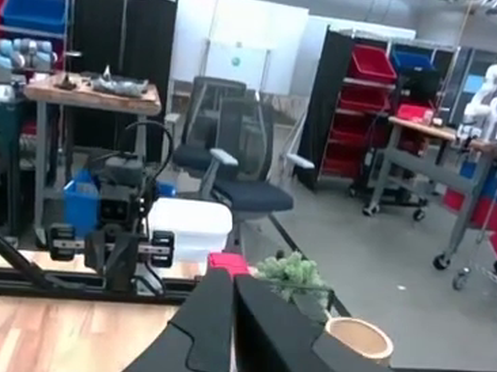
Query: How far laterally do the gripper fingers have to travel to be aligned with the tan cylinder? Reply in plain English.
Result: Best guess: 14.1 cm right.
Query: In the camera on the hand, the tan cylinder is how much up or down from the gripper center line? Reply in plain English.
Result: Moving 18.3 cm down aligns it.
